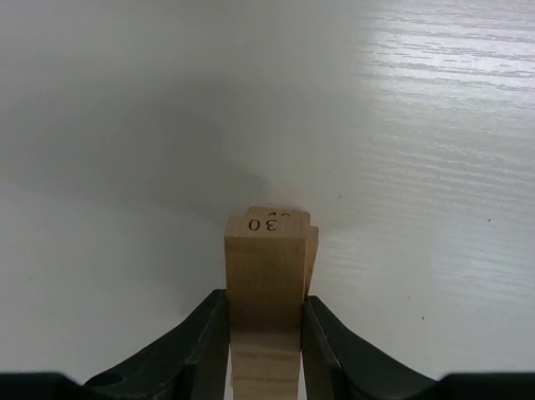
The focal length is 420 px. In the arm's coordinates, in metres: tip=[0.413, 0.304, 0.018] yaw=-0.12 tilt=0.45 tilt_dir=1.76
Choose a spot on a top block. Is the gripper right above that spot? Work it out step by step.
Top block: at (265, 274)
Spot straight below the gripper: (262, 302)
Offset right in the picture ~ 0.004 m
Offset up in the picture ~ 0.021 m
Picture right, in the arm's axes = (cos(yaw), sin(yaw)) = (cos(-0.12), sin(-0.12)) = (0.993, -0.120)
Picture up, in the arm's axes = (-sin(yaw), cos(yaw)) = (0.120, 0.993)
Move = offset right * picture right + offset up * picture up = 0.004 * (0.993, -0.120) + 0.021 * (0.120, 0.993) = (0.006, 0.020) m
New position = tip + move = (0.413, 0.304) + (0.006, 0.020) = (0.419, 0.324) m
Length of the move = sqrt(0.006**2 + 0.020**2) = 0.021 m
Lined up (within 0.02 m)? 0.021 >= 0.02, so no
